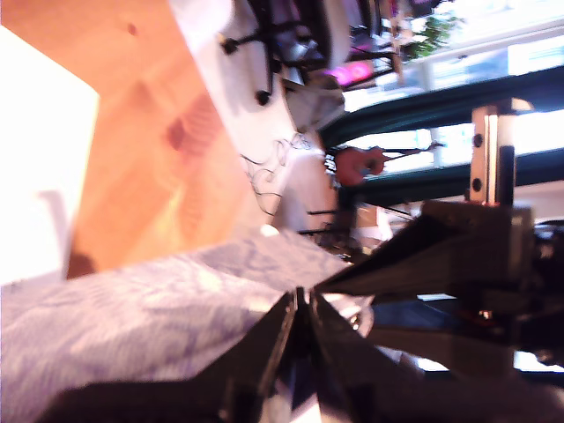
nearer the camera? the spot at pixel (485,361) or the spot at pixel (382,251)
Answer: The spot at pixel (485,361).
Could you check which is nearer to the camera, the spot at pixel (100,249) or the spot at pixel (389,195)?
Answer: The spot at pixel (100,249).
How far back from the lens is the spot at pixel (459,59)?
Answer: 3.46 metres.
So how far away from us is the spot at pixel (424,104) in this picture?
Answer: 3.13 metres.
